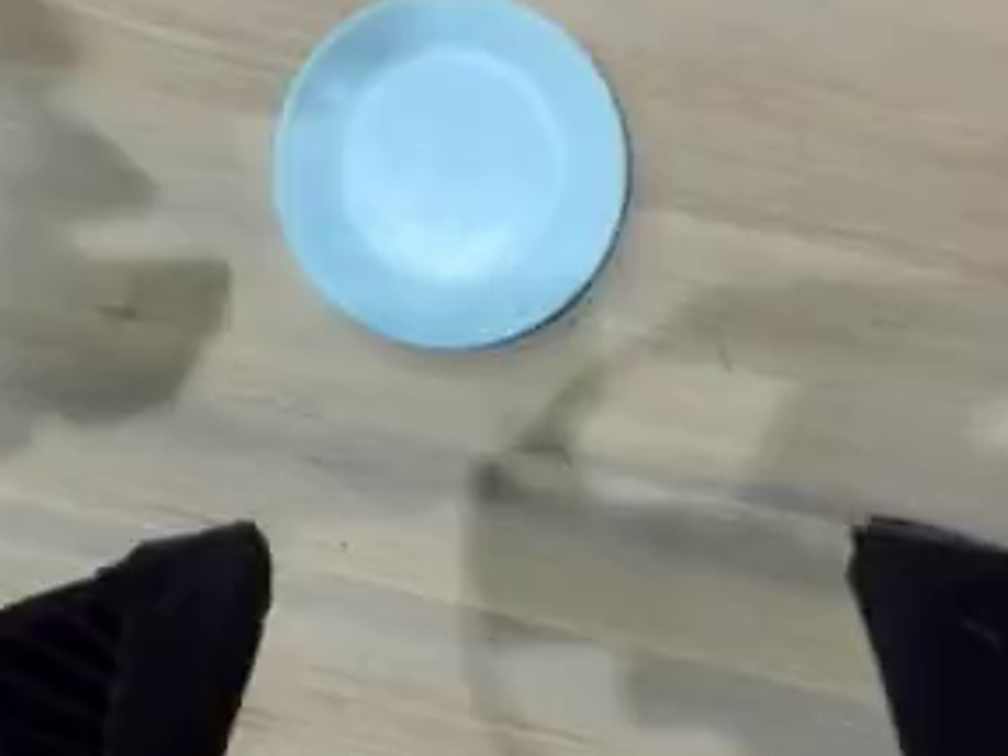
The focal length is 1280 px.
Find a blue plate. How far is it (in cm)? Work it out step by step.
Location: (453, 148)
Edges: (274, 169), (624, 169)
Apparent size = 624 - 274 = 350 px
Real size ~ 11.4 cm
Depth = focal length * real size / apparent size = 1280 * 11.4 / 350 = 41.7 cm
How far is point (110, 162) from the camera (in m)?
0.427
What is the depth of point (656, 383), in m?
0.424
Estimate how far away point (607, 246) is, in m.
0.412
